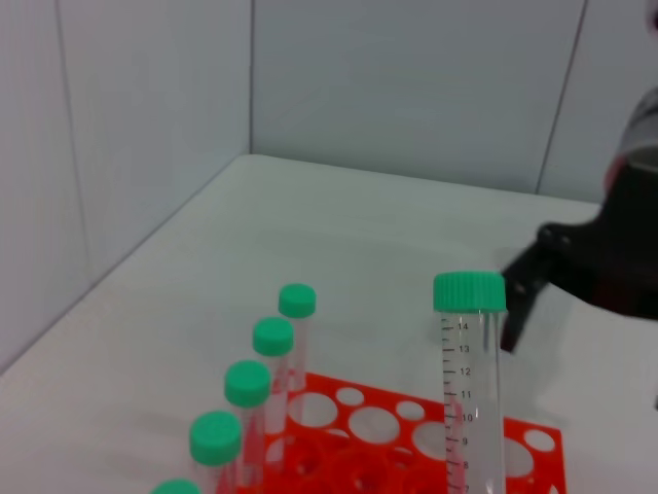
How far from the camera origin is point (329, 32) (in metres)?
0.76

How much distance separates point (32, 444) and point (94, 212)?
19.8 centimetres

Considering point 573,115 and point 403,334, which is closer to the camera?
point 403,334

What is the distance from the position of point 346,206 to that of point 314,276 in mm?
161

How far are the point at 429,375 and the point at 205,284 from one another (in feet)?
0.70

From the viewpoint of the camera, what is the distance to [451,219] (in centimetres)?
71.5

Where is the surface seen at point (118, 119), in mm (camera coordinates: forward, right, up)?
(527, -170, 109)

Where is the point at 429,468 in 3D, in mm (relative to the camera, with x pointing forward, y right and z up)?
(328, 56, -114)

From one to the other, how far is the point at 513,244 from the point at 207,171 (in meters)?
0.35

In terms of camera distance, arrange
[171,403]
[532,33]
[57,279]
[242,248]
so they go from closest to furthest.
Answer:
1. [171,403]
2. [57,279]
3. [242,248]
4. [532,33]

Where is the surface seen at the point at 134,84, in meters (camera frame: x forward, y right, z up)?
(0.539, -0.161, 0.141)

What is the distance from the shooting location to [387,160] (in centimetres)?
82.4

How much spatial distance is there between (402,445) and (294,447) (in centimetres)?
5.8

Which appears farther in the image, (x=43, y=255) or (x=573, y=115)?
(x=573, y=115)

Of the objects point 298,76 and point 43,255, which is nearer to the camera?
point 43,255

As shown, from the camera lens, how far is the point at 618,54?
70.7 centimetres

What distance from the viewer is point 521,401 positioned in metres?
0.46

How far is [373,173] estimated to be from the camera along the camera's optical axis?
2.676 feet

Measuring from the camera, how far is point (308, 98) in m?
0.81

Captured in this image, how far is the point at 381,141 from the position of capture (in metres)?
0.81

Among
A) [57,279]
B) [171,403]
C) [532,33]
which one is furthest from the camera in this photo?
[532,33]

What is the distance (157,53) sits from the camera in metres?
0.57

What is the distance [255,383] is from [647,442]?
0.995ft
